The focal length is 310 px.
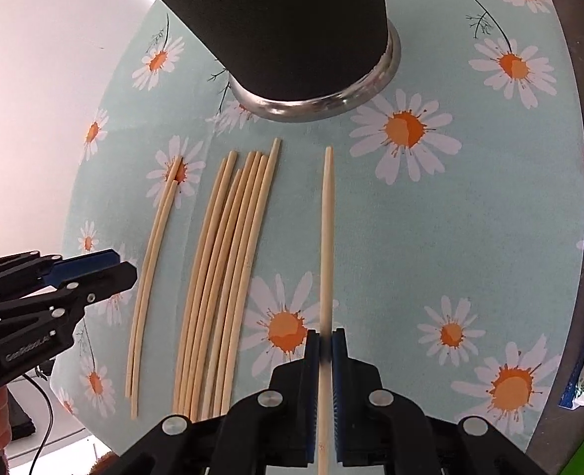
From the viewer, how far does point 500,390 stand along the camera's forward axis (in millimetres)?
123

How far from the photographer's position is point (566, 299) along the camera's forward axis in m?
0.115

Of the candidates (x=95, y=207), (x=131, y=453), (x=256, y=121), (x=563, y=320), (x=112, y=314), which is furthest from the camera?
(x=95, y=207)

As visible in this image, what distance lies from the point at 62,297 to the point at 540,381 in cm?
26.9

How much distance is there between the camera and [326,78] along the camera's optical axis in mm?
151

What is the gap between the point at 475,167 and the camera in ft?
0.466

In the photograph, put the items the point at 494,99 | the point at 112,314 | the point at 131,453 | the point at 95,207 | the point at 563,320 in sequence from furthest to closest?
1. the point at 95,207
2. the point at 112,314
3. the point at 494,99
4. the point at 563,320
5. the point at 131,453

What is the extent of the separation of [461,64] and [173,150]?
0.206 m

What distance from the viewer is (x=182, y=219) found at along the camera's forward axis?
0.198 metres

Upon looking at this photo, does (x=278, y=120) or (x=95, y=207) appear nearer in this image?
(x=278, y=120)

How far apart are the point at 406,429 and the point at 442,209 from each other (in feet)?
0.390

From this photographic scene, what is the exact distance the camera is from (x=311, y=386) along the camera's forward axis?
0.082m

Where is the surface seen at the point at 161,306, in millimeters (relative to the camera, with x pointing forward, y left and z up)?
(198, 93, -46)

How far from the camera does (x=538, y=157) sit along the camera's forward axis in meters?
0.129

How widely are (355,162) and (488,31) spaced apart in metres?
0.146

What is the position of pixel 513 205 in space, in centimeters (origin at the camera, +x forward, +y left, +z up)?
(13.3, -11.8, 2.0)

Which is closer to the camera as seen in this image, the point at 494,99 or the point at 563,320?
the point at 563,320

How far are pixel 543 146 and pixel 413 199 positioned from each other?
0.092 meters

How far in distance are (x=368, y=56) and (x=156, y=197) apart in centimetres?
16.8

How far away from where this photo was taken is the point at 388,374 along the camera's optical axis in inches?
5.75

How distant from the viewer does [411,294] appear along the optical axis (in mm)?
147

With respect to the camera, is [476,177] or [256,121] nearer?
[476,177]

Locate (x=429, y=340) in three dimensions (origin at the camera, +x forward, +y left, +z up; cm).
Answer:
(14.1, -7.1, -5.3)
